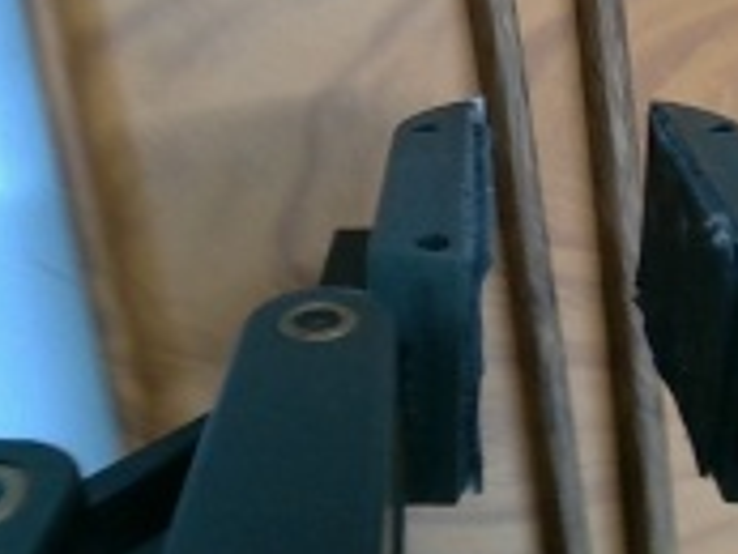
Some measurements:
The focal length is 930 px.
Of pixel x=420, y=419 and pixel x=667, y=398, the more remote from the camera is pixel x=667, y=398.
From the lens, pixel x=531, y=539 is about 12.9 cm away.
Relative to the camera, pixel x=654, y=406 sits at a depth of 13.5 cm.
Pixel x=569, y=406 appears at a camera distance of 13.1 cm.
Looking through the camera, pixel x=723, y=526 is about 14.1 cm away.
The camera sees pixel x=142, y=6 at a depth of 11.5 cm.
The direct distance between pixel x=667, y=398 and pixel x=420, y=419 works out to 6.9 cm.
